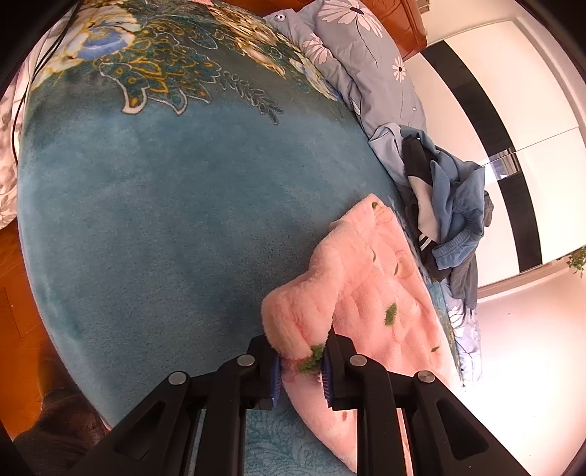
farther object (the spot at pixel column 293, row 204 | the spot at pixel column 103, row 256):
spot at pixel column 293, row 204
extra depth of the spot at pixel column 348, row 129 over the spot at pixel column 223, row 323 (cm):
29.8
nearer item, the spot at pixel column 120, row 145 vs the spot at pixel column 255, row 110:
spot at pixel column 120, row 145
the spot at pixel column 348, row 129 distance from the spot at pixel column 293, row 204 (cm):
33.8
